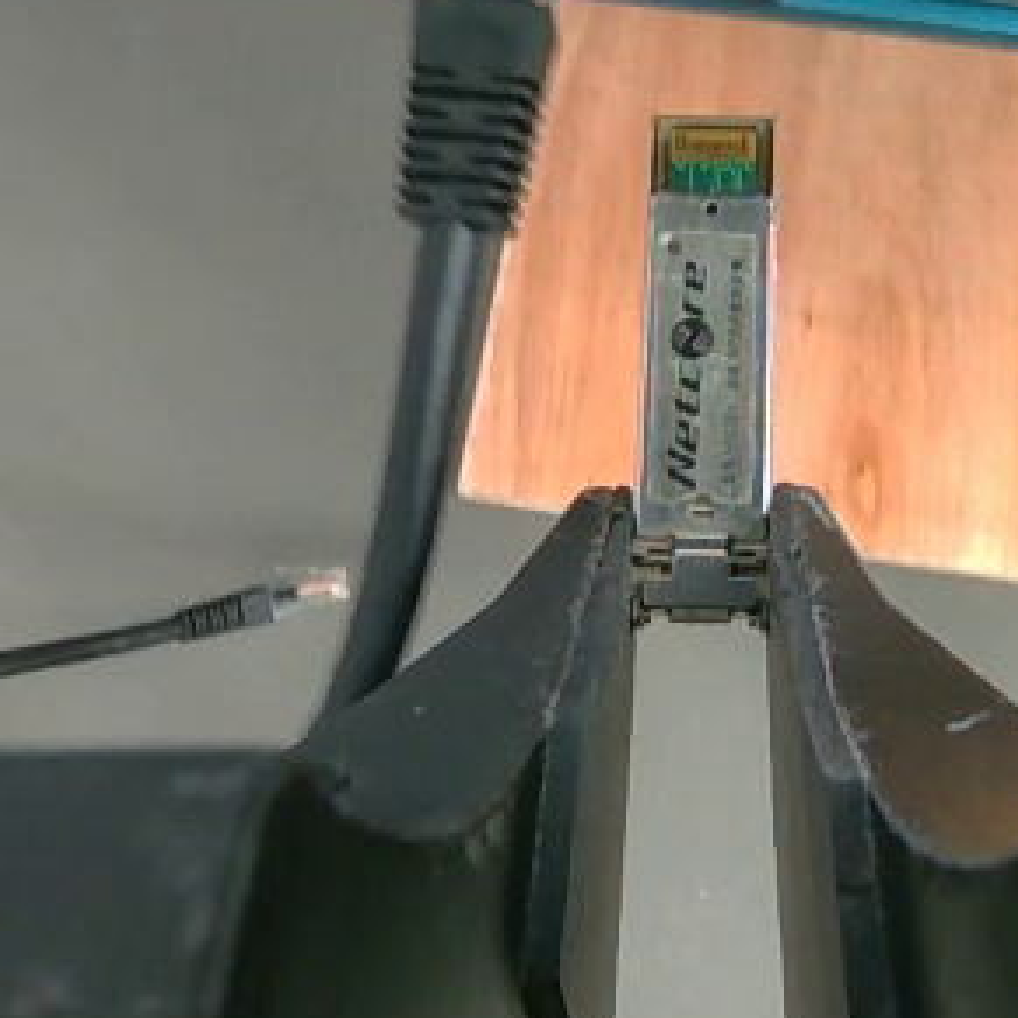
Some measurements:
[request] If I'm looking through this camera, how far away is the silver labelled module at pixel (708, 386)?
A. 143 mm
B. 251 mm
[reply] A. 143 mm
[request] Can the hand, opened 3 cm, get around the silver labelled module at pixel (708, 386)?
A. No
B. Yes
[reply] B. Yes
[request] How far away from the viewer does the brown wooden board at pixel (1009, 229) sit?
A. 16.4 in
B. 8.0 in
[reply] A. 16.4 in
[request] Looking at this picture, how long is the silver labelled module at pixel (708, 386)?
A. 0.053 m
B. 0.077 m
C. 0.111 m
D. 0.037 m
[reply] A. 0.053 m
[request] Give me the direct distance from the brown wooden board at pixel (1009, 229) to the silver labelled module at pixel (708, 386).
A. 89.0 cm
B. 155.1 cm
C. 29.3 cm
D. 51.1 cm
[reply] C. 29.3 cm
